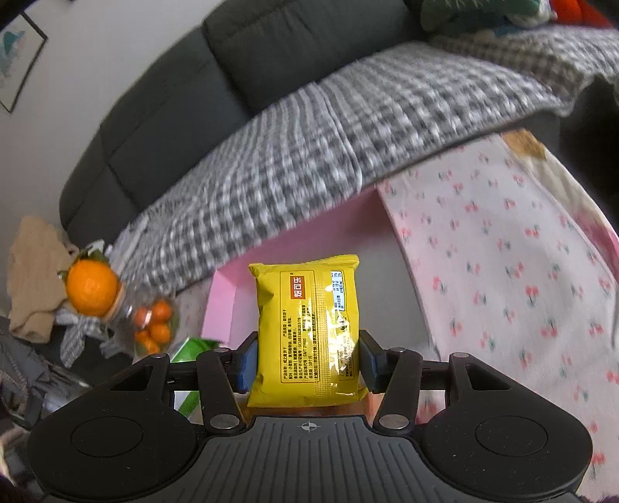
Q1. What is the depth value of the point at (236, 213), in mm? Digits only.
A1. 436

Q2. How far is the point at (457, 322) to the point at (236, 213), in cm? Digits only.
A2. 35.0

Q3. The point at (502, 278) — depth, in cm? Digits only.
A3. 21.3

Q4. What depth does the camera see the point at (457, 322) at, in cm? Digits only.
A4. 21.8

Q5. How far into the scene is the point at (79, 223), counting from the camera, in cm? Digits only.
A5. 103.4

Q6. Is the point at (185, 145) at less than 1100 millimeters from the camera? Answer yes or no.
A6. Yes

